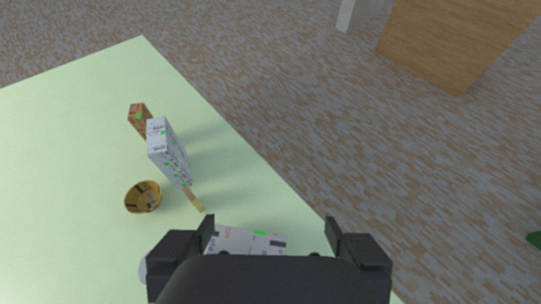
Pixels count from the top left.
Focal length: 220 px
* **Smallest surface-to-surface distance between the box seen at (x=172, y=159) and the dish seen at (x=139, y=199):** 2.7 centimeters
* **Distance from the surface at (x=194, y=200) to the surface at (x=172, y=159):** 9.7 centimeters
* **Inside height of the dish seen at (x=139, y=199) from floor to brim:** 2.9 centimeters
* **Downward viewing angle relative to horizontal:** 58°
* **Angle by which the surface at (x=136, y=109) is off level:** 0°
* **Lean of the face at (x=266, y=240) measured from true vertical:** 90°
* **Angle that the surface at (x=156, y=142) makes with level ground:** 0°
